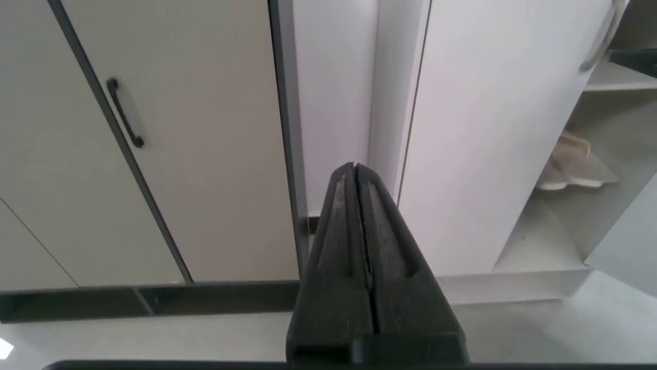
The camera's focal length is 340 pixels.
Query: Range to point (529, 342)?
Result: Around 83.9 centimetres.
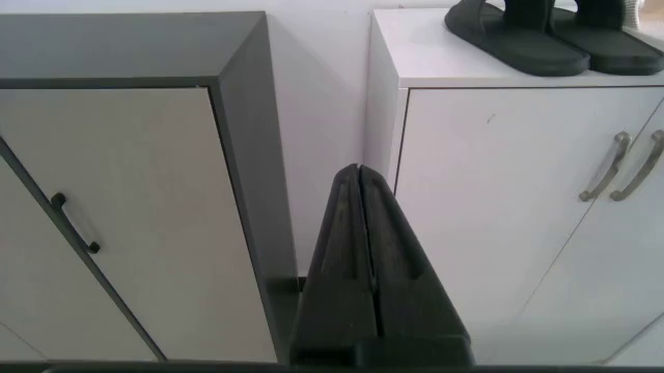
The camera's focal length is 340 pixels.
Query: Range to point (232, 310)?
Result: Around 59.8 centimetres.
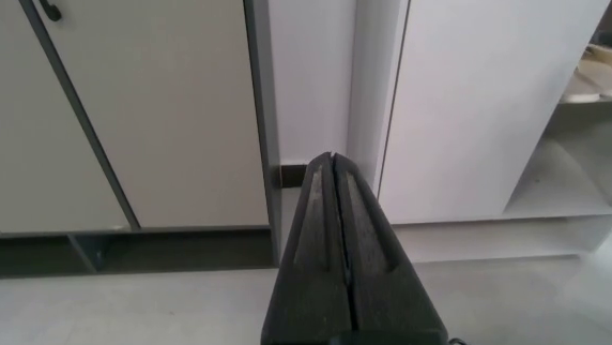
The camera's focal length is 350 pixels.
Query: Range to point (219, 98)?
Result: Around 51.6 centimetres.
